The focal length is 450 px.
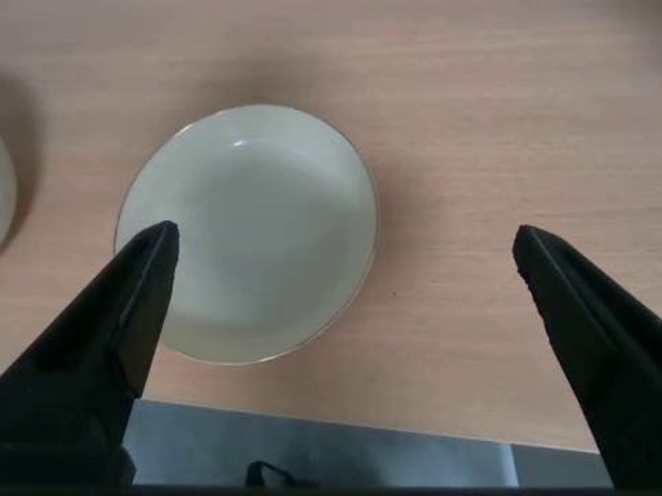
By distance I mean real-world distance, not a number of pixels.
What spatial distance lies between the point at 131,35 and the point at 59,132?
0.099 meters

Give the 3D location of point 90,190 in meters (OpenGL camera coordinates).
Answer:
(-0.176, 0.042, -0.324)

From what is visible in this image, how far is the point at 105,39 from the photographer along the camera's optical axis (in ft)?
1.200

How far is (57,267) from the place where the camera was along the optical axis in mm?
310

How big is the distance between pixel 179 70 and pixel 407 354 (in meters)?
0.270

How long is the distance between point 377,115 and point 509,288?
136 mm

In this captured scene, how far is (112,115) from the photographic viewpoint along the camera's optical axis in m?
0.341

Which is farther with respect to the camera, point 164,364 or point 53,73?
point 53,73

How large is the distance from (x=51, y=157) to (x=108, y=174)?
5.2cm

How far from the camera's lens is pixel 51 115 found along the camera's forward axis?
13.72 inches

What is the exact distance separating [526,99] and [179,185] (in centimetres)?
21.8

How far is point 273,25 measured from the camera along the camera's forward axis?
0.344 metres

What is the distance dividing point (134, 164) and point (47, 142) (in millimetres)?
79

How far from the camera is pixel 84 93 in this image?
35.1 centimetres

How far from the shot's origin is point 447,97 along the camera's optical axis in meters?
0.288

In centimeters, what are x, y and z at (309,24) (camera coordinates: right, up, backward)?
(-1.6, 16.9, -33.8)

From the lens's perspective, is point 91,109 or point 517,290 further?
point 91,109

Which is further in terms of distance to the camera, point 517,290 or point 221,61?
point 221,61

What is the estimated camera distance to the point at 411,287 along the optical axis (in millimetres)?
255

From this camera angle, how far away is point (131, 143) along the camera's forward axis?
0.331 meters

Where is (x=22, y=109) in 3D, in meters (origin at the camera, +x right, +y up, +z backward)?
(-0.248, 0.112, -0.354)
